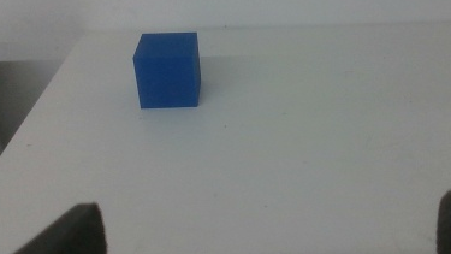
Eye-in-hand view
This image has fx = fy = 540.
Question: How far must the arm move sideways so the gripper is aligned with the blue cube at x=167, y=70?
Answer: 0.082 m to the left to line up with the blue cube at x=167, y=70.

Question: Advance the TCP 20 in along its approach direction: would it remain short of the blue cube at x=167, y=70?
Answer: No.

